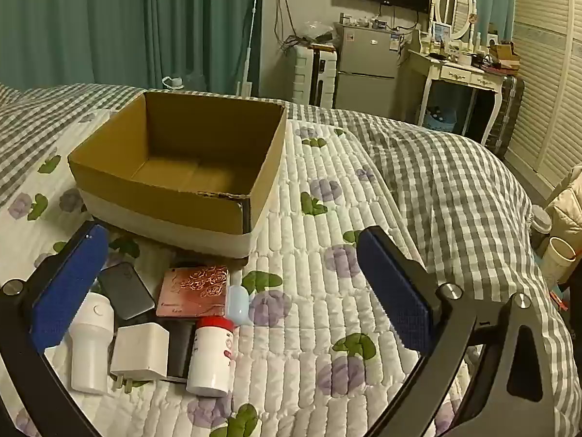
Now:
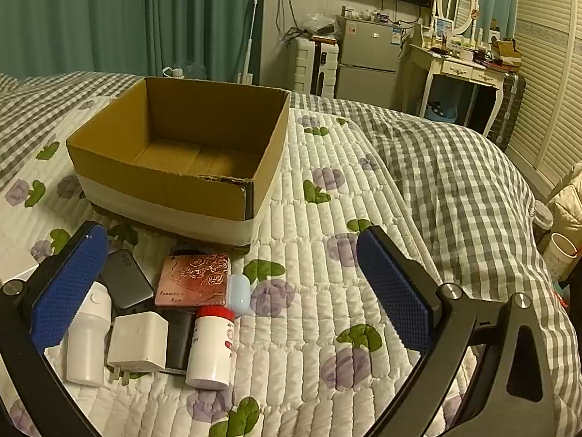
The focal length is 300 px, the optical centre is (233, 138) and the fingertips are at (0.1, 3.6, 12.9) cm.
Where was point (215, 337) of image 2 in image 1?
[215, 347]
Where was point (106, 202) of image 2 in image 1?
[107, 216]
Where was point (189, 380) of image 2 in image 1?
[190, 388]
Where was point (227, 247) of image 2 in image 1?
[225, 259]
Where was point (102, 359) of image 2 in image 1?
[105, 368]
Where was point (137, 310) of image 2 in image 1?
[139, 321]
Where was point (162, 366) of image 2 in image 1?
[163, 375]
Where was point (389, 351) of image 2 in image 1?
[382, 359]
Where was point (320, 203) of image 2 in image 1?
[317, 215]
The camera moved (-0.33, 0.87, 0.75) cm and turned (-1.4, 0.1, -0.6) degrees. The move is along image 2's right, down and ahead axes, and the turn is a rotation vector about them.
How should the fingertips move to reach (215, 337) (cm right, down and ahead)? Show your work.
Same point in image 1: (215, 347)
Lens distortion: too large to triangulate
Estimated depth ≈ 20.5 cm
Right of the camera ≈ -1.5 cm
Down from the camera ≈ 16.2 cm
Offset = (right, down, depth) − fingertips = (-1.5, 16.2, 20.5) − (0.1, 3.6, 12.9) = (-1.6, 12.6, 7.6) cm
Between the fingers? no
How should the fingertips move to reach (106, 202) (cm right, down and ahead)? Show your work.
Same point in image 1: (107, 216)
Lens distortion: too large to triangulate
Estimated depth ≈ 31.1 cm
Right of the camera ≈ -14.3 cm
Down from the camera ≈ 7.2 cm
Offset = (right, down, depth) − fingertips = (-14.3, 7.2, 31.1) − (0.1, 3.6, 12.9) = (-14.4, 3.6, 18.2) cm
Between the fingers? no
